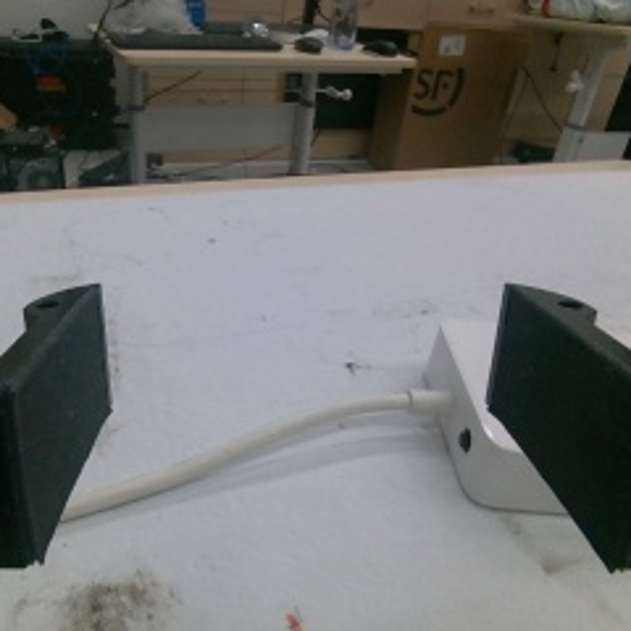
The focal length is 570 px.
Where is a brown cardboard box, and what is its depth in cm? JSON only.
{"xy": [445, 101], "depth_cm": 259.5}
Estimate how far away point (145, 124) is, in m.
1.849
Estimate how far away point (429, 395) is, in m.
0.236
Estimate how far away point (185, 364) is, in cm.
27.5
